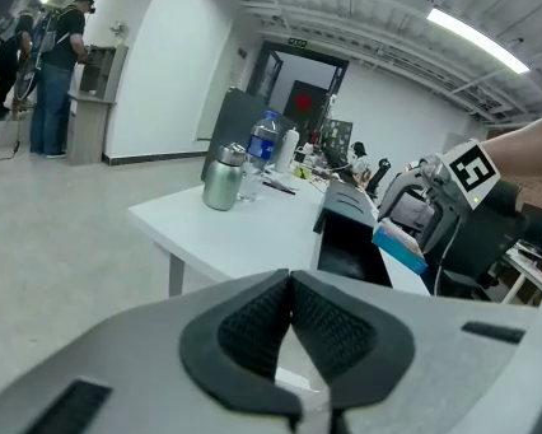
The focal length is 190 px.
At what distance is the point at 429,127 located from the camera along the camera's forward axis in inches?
101.75

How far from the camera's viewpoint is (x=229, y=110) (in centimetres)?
37.6

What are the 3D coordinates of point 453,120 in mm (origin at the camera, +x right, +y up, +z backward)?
(3390, 1651, -2348)

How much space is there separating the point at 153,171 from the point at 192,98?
1.25 meters

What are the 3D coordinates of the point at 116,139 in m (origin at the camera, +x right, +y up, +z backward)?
(-1.777, 0.789, -1.765)

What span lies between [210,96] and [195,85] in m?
0.44

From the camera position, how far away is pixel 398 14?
48.25 inches

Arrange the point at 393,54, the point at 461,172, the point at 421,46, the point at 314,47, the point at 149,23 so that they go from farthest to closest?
1. the point at 314,47
2. the point at 393,54
3. the point at 421,46
4. the point at 149,23
5. the point at 461,172

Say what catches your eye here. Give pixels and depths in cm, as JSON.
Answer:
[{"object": "bottle", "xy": [265, 140], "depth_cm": 42.1}, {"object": "flask", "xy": [225, 177], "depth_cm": 37.8}, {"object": "bandage box", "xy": [398, 246], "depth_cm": 23.8}, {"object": "open box", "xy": [346, 253], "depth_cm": 41.3}]

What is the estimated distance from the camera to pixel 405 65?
2128mm

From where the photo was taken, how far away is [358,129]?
121.25 inches

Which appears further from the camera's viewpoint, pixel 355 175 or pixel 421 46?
pixel 421 46

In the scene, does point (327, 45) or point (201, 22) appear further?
point (327, 45)

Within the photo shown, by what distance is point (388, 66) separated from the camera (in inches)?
87.85

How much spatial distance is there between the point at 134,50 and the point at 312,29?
9.697ft

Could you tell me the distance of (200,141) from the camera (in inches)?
125.11

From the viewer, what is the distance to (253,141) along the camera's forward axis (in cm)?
42.4

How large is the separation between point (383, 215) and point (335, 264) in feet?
0.44
